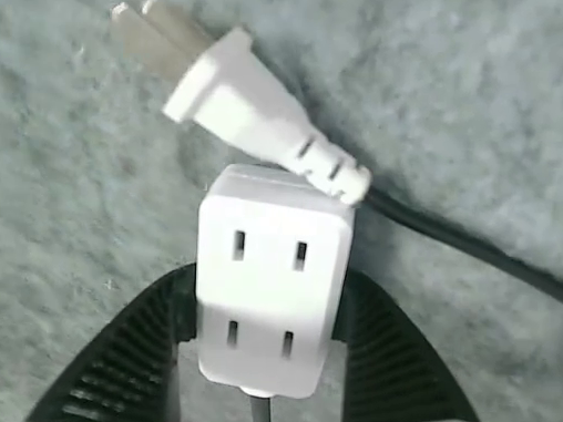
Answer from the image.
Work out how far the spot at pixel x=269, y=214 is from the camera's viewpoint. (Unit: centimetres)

Roughly 9.7 cm

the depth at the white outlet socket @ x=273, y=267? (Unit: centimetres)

Roughly 10.2 cm

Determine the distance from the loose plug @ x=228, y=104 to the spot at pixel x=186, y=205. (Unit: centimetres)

Roughly 4.3 cm

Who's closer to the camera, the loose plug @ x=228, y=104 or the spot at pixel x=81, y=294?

The loose plug @ x=228, y=104

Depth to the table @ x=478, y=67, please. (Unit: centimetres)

Roughly 8.5 cm

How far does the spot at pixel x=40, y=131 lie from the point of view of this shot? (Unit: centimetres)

Roughly 13.3 cm

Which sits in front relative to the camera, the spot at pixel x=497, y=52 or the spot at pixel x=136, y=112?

The spot at pixel x=497, y=52

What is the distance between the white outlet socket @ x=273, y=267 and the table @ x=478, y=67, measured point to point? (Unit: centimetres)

Roughly 5.4 cm

